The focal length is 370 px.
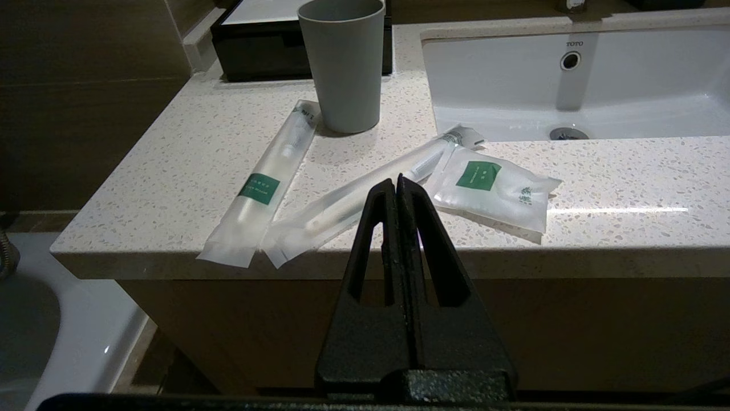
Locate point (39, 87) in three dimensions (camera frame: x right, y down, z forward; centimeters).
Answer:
(-46.7, -17.7, 52.4)

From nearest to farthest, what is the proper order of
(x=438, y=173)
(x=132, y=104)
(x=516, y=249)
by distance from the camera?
(x=516, y=249), (x=438, y=173), (x=132, y=104)

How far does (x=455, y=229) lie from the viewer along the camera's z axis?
275mm

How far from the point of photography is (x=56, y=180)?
656mm

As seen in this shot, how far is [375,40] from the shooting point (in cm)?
31.2

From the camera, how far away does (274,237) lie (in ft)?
0.90

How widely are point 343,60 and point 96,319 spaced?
19.17 inches

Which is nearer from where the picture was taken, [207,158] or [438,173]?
[438,173]

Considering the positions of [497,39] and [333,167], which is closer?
[333,167]

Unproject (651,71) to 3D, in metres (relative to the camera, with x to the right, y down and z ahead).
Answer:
(0.455, -0.223, 0.581)

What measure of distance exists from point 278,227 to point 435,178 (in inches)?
5.12

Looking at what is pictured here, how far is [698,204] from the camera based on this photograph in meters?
0.28

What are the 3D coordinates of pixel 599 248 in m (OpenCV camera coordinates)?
(0.164, 0.026, 0.257)

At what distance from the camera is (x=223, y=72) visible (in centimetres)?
46.1

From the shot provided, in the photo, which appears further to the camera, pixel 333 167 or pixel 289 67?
pixel 289 67

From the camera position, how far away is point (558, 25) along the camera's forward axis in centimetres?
55.3

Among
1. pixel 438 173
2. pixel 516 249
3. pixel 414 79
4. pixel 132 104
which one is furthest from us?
pixel 132 104

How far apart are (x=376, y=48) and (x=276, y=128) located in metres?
0.14

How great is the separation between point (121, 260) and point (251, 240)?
0.364ft

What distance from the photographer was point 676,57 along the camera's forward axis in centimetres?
56.6

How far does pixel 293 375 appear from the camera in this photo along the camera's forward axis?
18.51 inches

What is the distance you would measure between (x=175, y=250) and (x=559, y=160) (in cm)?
32.7

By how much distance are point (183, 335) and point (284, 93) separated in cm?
29.4
